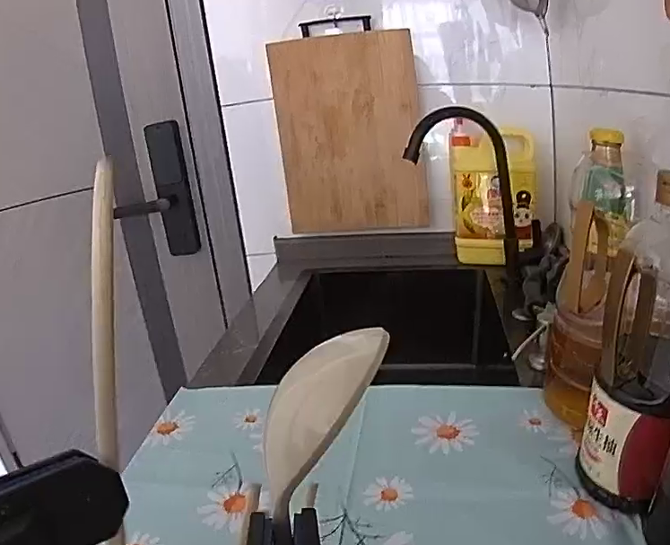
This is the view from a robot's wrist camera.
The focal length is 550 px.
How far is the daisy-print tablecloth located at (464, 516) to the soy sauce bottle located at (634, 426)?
Approx. 151 mm.
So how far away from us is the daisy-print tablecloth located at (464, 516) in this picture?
Approx. 392 mm.
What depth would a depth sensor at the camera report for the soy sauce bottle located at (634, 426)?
Approx. 351 mm.
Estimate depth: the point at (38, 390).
Approx. 1323 mm.
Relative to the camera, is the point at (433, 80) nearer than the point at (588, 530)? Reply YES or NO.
NO.
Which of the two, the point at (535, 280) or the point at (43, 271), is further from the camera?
The point at (43, 271).
